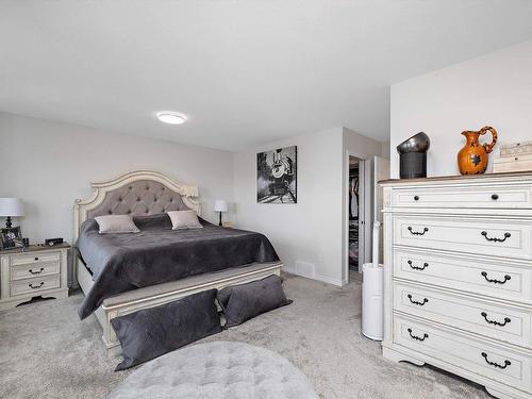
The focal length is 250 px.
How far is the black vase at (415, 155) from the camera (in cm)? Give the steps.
Edge pixels: (419, 132), (418, 178)
Actual size: about 34.9 cm
Apparent size = sqrt((419 - 418)^2 + (178 - 132)^2) = 46 px
Distance from the camera = focal length * actual size / apparent size = 250 * 34.9 / 46 = 189.7 cm
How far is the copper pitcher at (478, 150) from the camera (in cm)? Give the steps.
Edge pixels: (481, 127), (481, 174)
Actual size: about 31.4 cm
Apparent size = 174 - 127 = 47 px
Distance from the camera = focal length * actual size / apparent size = 250 * 31.4 / 47 = 167.0 cm
